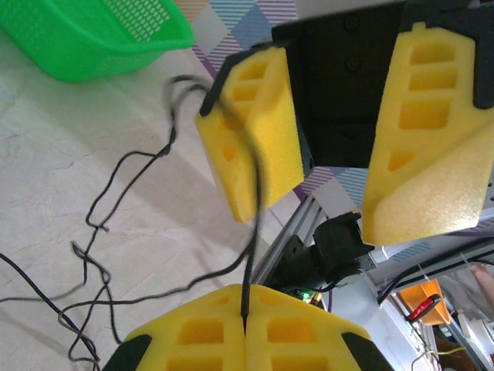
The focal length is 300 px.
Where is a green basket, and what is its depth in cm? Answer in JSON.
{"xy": [79, 40], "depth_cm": 29.2}
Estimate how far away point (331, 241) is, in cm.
42.1
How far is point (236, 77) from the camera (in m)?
0.112
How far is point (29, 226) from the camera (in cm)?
25.8
